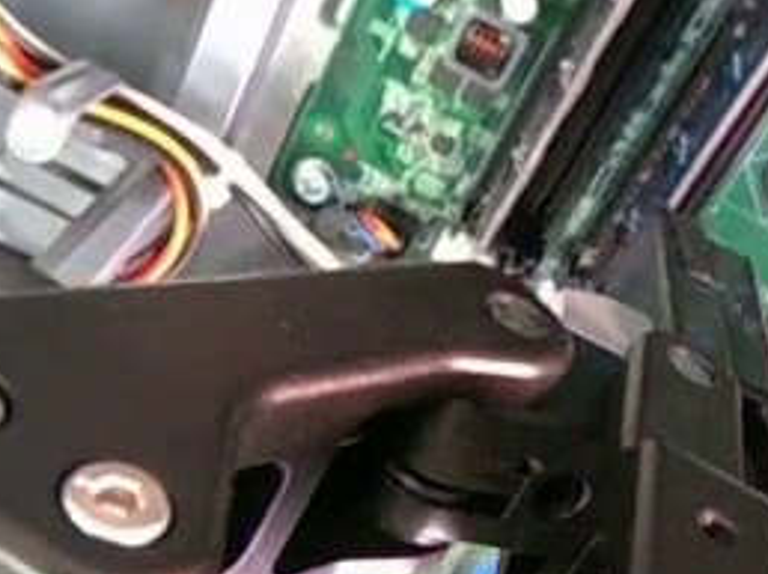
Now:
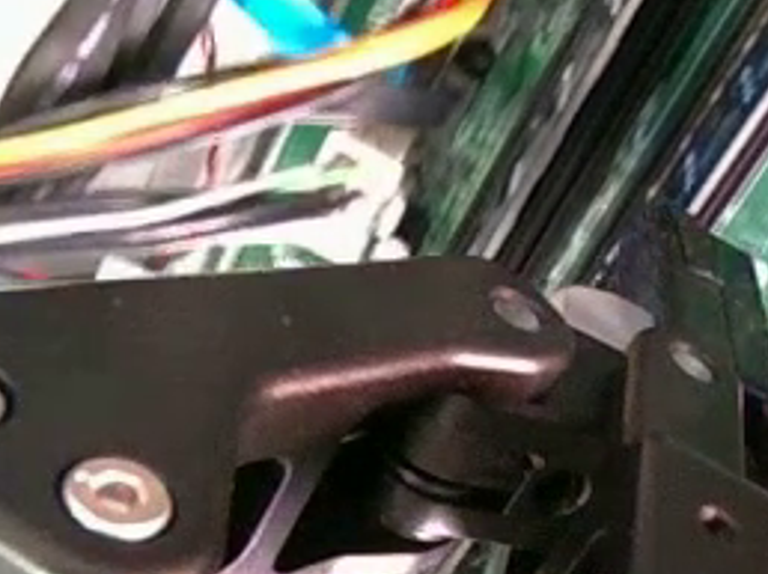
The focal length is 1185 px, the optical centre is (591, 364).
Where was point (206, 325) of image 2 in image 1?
on the gripper
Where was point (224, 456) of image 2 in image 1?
on the gripper
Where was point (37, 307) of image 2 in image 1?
on the gripper
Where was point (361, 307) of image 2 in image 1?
on the gripper
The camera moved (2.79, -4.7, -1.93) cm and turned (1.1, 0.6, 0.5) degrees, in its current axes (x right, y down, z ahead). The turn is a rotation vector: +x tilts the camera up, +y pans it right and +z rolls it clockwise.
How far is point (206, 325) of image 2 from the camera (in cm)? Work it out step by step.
Match in image 1: it moves with the camera, so can't triangulate
Estimated depth ≈ 9.4 cm
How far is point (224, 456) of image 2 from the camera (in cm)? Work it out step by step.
Match in image 1: it moves with the camera, so can't triangulate
Estimated depth ≈ 8.3 cm
